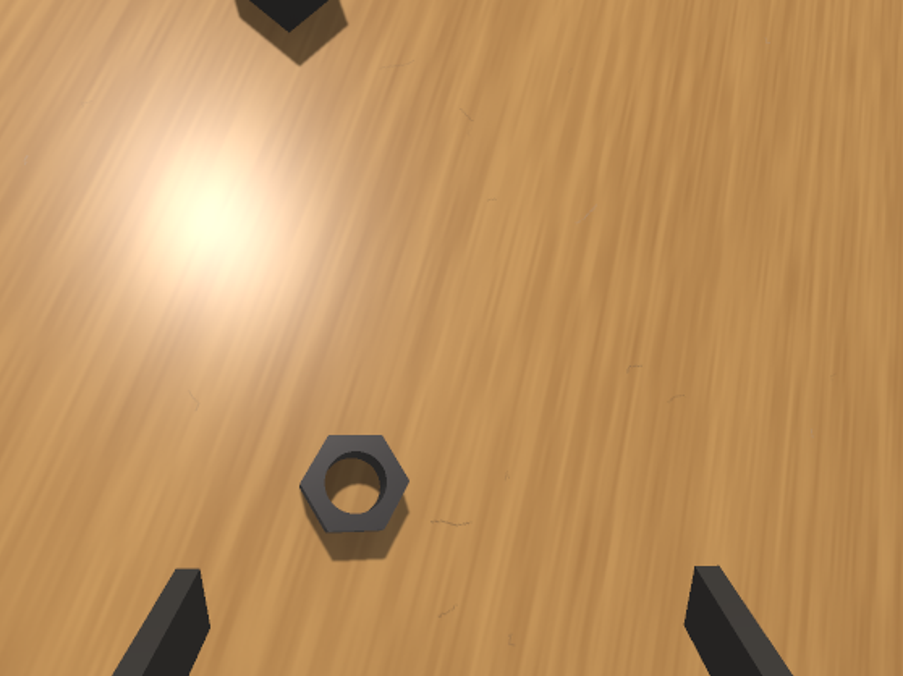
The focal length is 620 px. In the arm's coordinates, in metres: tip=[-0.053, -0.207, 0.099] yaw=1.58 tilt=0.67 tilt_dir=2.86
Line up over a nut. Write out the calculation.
Nut: pixel (366, 453)
Going straight down, the gripper lands at: (397, 579)
Gap right in the image ≈ -0.009 m
Gap up in the image ≈ 0.025 m
Image right, in the arm's axes = (cos(yaw), sin(yaw)) = (cos(1.58), sin(1.58)) = (-0.009, 1.000)
Image up, in the arm's axes = (-sin(yaw), cos(yaw)) = (-1.000, -0.009)
Move = gap right × image right + gap up × image up = -0.009 × (-0.009, 1.000) + 0.025 × (-1.000, -0.009) = (-0.025, -0.009) m
New position = tip + move = (-0.053, -0.207) + (-0.025, -0.009) = (-0.078, -0.216) m
Length of the move = √((-0.025)² + (-0.009)²) = 0.027 m
Lined up before the move (within 0.02 m)? 0.027 ≥ 0.02, so no
